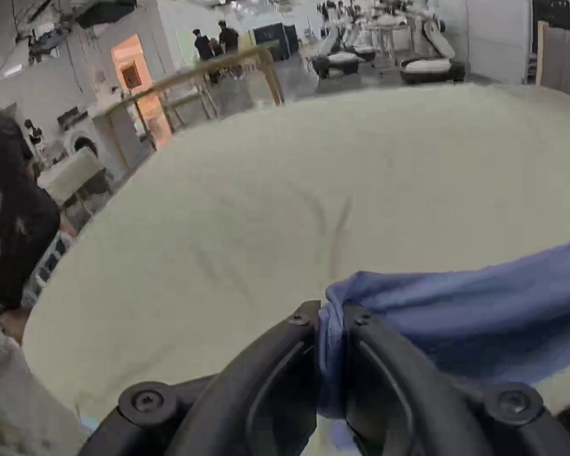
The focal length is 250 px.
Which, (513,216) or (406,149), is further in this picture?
(406,149)

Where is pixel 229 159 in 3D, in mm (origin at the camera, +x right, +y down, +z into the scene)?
(-160, -189, 666)

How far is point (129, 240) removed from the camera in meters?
0.500

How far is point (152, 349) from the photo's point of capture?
11.38 inches

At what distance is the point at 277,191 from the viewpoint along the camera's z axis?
0.479 metres

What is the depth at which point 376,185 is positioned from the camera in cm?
41.1

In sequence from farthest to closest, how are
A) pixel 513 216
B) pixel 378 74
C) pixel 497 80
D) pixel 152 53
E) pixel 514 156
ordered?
pixel 152 53
pixel 378 74
pixel 497 80
pixel 514 156
pixel 513 216

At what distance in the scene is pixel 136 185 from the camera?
29.26 inches

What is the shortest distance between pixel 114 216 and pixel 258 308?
22.67 inches

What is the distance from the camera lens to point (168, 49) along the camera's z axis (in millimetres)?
4786

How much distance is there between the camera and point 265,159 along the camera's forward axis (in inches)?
23.86

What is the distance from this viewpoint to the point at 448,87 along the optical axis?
2.535 feet

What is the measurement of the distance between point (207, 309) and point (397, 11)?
286.6 centimetres

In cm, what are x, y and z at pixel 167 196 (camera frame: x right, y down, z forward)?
(-30.8, -7.2, 60.1)

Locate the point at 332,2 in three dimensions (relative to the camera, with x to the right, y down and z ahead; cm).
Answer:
(51.1, -307.2, 235.2)

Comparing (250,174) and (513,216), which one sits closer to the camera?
(513,216)

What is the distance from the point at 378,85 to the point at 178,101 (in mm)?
2444

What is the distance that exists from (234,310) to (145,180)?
656 mm

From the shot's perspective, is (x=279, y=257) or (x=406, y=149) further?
(x=406, y=149)

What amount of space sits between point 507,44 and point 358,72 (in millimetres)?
2301

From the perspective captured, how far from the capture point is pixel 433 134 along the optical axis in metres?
0.503

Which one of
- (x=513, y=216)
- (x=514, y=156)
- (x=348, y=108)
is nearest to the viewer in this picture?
(x=513, y=216)

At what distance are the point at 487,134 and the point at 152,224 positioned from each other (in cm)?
84.8
